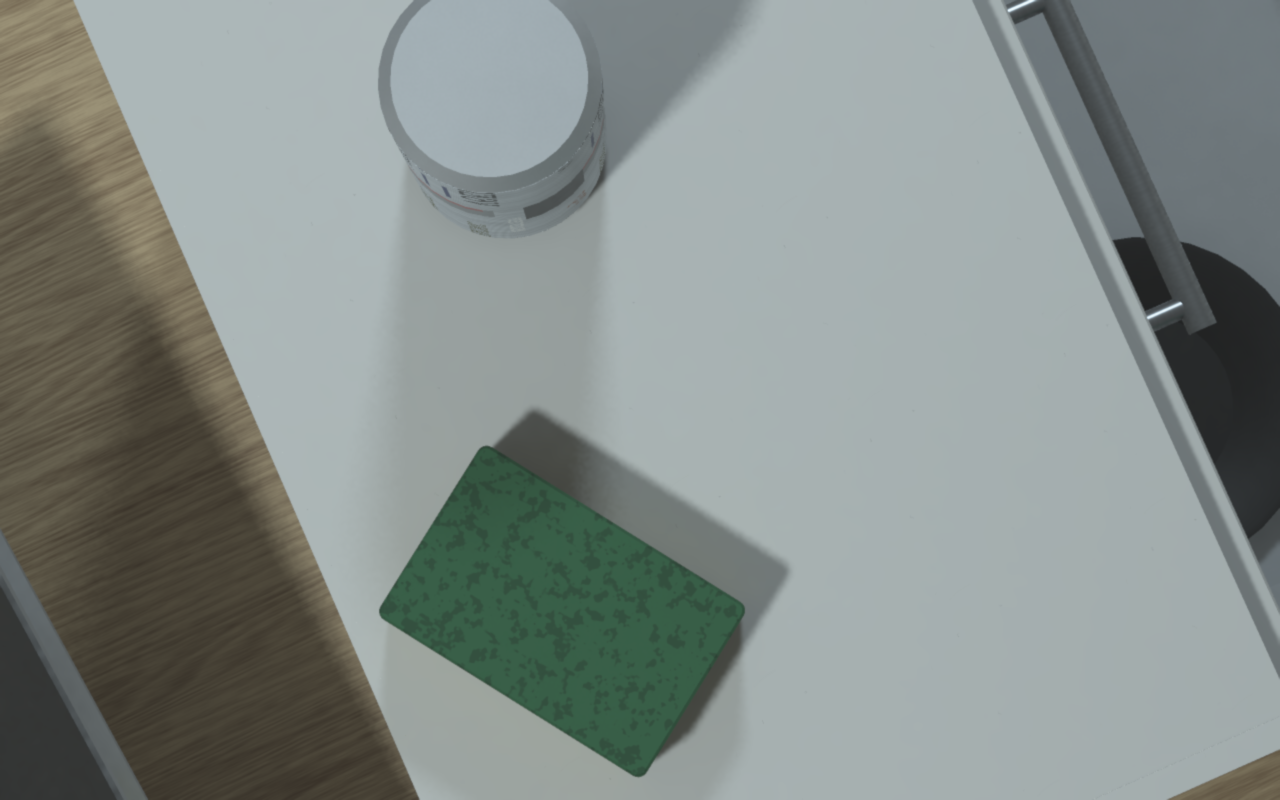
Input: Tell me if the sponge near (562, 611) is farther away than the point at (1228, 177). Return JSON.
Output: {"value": false}
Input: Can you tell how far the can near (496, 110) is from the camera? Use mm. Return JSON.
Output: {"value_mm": 888}
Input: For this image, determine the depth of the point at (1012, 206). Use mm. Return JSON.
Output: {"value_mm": 1009}
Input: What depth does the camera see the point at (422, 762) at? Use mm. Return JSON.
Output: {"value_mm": 997}
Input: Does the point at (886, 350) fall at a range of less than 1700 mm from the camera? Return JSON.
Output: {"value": true}
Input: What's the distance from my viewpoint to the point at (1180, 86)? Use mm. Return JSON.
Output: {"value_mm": 1325}
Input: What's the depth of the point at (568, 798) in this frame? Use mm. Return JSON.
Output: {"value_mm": 996}
